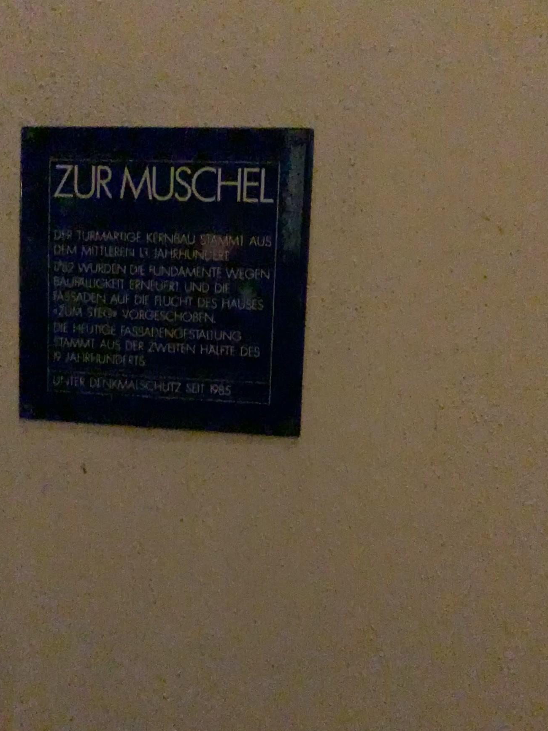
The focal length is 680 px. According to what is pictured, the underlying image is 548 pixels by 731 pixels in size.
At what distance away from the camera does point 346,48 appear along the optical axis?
1.95ft

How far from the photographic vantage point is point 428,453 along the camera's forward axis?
61 cm

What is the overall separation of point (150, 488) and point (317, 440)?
17 cm

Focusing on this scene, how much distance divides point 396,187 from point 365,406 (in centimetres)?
20

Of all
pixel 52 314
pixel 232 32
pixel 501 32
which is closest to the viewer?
pixel 501 32

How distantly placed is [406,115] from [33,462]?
1.58 ft

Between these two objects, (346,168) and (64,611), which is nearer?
(346,168)

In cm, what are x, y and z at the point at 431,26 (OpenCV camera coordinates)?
(14, -29, 58)

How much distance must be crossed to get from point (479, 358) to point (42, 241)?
0.42 m

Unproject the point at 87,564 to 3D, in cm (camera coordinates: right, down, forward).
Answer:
(-19, 20, 67)

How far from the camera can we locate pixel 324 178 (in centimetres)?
61

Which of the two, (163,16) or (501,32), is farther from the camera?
(163,16)

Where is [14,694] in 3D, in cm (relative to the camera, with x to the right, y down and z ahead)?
(-27, 34, 70)

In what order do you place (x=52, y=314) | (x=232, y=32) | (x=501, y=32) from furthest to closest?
(x=52, y=314) > (x=232, y=32) > (x=501, y=32)

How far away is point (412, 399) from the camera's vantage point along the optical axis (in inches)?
24.0

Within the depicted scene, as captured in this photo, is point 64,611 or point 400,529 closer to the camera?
point 400,529

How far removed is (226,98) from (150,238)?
0.47ft

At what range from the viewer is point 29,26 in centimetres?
64

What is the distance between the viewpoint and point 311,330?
62 centimetres

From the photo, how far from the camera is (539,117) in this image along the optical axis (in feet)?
1.88

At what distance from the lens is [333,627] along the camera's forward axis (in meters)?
0.64

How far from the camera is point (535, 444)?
59cm

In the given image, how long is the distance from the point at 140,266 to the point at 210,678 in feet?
1.33
